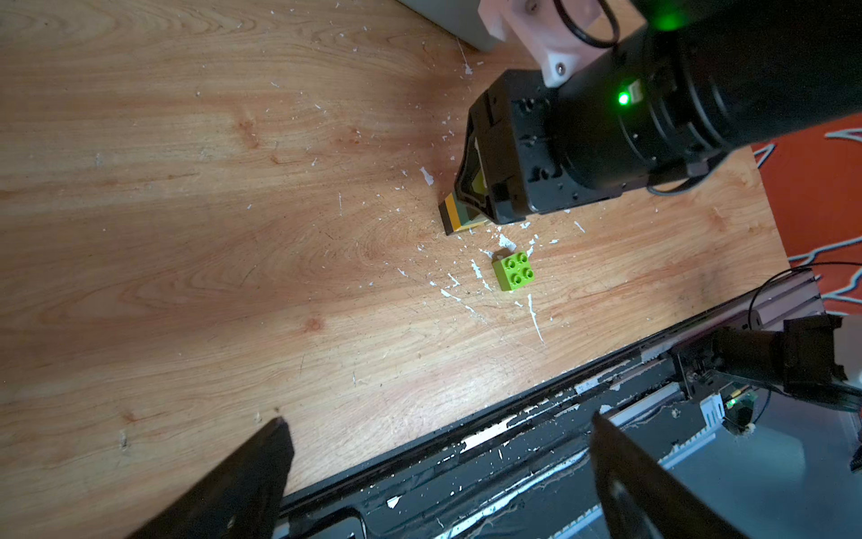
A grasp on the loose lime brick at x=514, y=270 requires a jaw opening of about 37mm.
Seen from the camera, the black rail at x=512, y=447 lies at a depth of 304mm.
